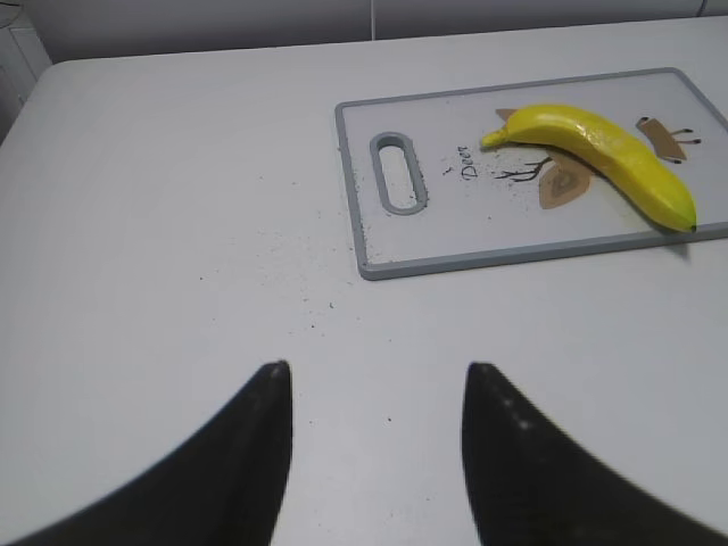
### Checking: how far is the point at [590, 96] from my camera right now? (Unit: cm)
56.7 centimetres from the camera.

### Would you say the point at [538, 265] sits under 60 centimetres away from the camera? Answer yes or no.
Yes

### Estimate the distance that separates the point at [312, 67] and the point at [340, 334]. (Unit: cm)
It comes to 35.0 centimetres.

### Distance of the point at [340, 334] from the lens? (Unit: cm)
About 39.7 centimetres.

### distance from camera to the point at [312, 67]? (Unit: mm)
Roughly 623 millimetres.

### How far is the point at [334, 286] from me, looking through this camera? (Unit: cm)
I'd say 42.6 centimetres.

